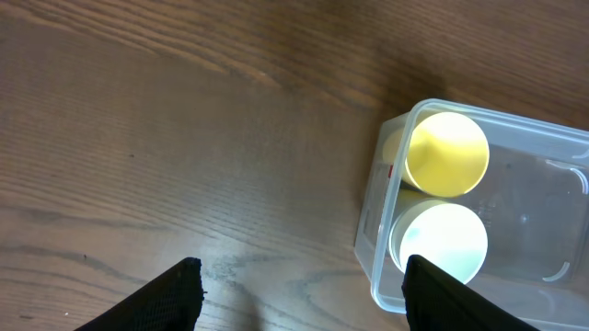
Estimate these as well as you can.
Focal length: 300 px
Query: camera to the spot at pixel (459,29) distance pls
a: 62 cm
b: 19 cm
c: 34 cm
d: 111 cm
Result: c
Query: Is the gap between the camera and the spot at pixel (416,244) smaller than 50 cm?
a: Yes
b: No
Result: a
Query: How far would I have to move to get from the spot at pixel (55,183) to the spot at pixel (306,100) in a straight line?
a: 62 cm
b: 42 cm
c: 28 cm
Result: c
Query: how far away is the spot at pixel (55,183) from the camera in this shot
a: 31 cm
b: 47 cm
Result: a
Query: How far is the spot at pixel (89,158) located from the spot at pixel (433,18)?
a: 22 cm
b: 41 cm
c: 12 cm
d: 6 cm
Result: b
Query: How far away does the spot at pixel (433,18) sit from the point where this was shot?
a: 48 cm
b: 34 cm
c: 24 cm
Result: b
